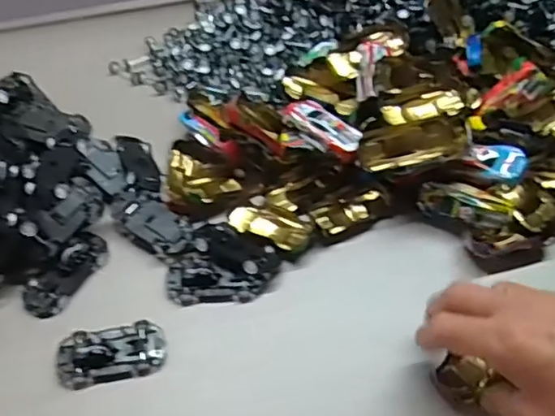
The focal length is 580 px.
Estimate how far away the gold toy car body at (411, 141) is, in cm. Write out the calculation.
Edges: (357, 152), (466, 134)
Real size ≈ 7.7 cm
Size in the image = √((466 - 357)² + (152 - 134)²) = 110 px
Depth = focal length × real size / size in the image = 580 × 7.7 / 110 = 40.6 cm
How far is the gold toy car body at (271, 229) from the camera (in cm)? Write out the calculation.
Edges: (234, 209), (309, 244)
Real size ≈ 6.0 cm
Size in the image = √((309 - 234)² + (244 - 209)²) = 83 px
Depth = focal length × real size / size in the image = 580 × 6.0 / 83 = 41.9 cm
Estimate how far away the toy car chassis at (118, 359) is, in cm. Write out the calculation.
Edges: (56, 365), (166, 341)
Real size ≈ 6.9 cm
Size in the image = √((166 - 56)² + (365 - 341)²) = 113 px
Depth = focal length × real size / size in the image = 580 × 6.9 / 113 = 35.4 cm
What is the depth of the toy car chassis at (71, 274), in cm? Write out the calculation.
Edges: (28, 311), (102, 238)
Real size ≈ 7.0 cm
Size in the image = √((102 - 28)² + (311 - 238)²) = 104 px
Depth = focal length × real size / size in the image = 580 × 7.0 / 104 = 39.0 cm
